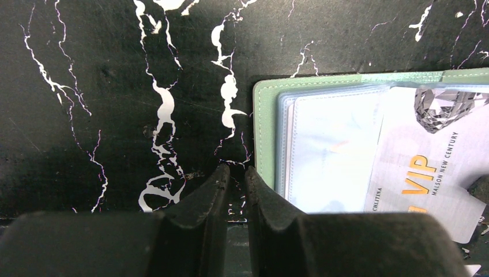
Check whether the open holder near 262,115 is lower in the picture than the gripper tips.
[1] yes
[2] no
2
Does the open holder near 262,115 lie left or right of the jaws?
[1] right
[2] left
1
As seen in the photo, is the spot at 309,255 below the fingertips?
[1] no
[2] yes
2
